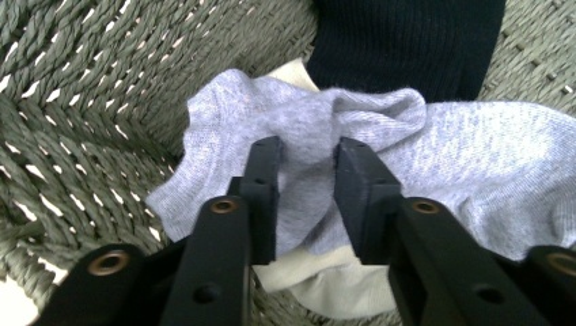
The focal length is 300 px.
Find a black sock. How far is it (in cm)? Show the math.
Location: (408, 41)
Endpoints: (314, 50), (492, 50)
Size in pixels = 492 − 314 = 178 px
True size ≈ 8.3 cm
Depth = focal length × true size / size in pixels = 300 × 8.3 / 178 = 14.0 cm
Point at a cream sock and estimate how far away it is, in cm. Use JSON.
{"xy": [326, 288], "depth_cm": 15.4}
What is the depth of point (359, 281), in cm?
14.5
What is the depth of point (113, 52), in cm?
13.1
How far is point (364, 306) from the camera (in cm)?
15.5
